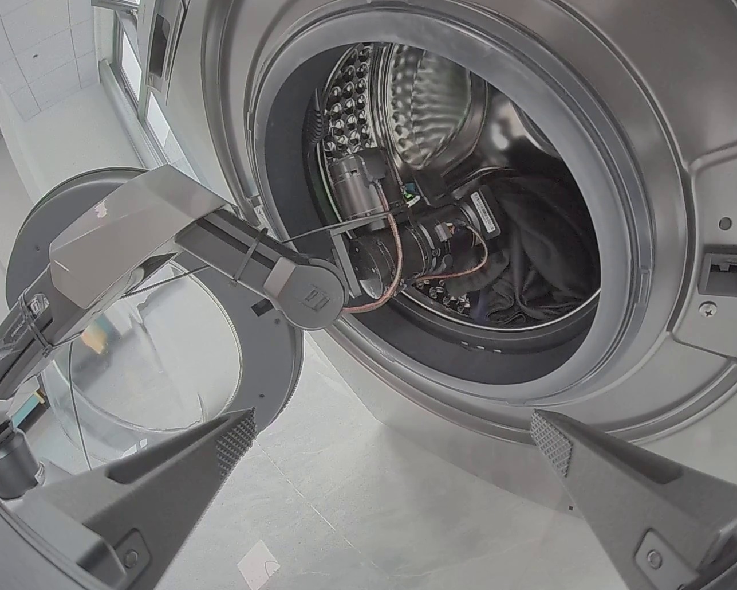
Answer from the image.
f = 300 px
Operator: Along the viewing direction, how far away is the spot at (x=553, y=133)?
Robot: The spot at (x=553, y=133) sits 0.09 m from the camera.
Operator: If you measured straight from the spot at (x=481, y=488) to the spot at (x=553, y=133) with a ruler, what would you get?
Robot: The actual distance between the spot at (x=481, y=488) and the spot at (x=553, y=133) is close to 0.48 m.
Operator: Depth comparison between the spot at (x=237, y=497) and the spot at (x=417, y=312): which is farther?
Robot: In terms of distance to the camera, between the spot at (x=237, y=497) and the spot at (x=417, y=312) the larger belongs to the spot at (x=237, y=497).
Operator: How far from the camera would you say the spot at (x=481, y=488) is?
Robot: The distance from the camera to the spot at (x=481, y=488) is 0.40 m.
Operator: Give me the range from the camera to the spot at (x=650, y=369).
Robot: The spot at (x=650, y=369) appears at a camera distance of 0.13 m.
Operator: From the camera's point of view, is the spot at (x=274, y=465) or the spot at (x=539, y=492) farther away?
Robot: Between the spot at (x=274, y=465) and the spot at (x=539, y=492), the one that lies farther from the camera is the spot at (x=274, y=465).
